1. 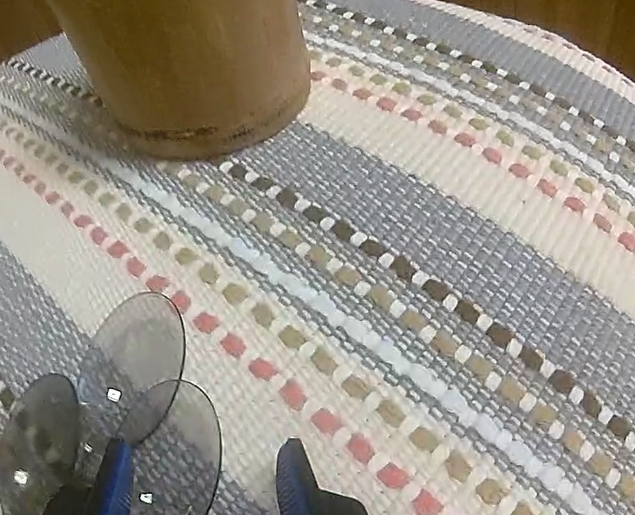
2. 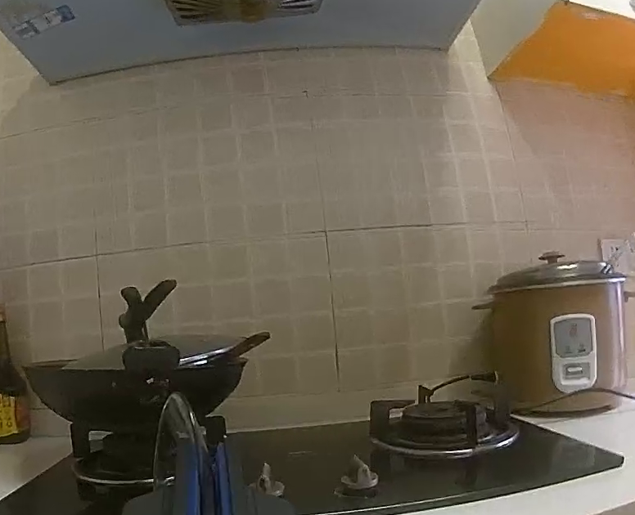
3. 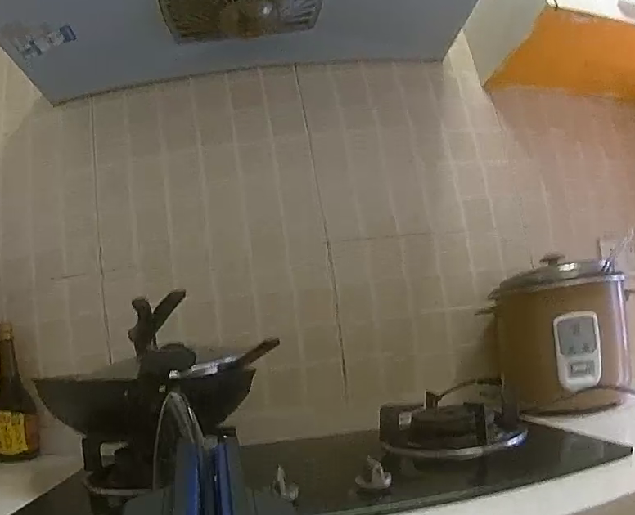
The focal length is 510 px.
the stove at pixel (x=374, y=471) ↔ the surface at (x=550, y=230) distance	32.0 in
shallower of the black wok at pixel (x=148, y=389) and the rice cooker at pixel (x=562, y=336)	The black wok
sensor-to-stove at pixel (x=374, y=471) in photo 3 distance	18.9 in
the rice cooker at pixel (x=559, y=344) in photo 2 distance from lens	29.5 in
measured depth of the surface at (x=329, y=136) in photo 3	41.3 in
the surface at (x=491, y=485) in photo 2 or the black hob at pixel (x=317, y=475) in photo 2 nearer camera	The surface at (x=491, y=485) in photo 2
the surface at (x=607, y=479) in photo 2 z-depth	17.3 in
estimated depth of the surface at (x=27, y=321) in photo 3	35.4 in
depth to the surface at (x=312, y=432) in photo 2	30.8 in
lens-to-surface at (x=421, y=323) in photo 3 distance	39.2 in
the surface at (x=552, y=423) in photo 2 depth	28.4 in
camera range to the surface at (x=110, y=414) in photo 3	21.3 in
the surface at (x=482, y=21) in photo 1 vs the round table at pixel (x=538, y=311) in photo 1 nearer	The round table at pixel (x=538, y=311) in photo 1
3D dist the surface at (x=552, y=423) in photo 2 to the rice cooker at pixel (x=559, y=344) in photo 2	4.9 in
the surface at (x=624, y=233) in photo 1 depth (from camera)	6.8 in
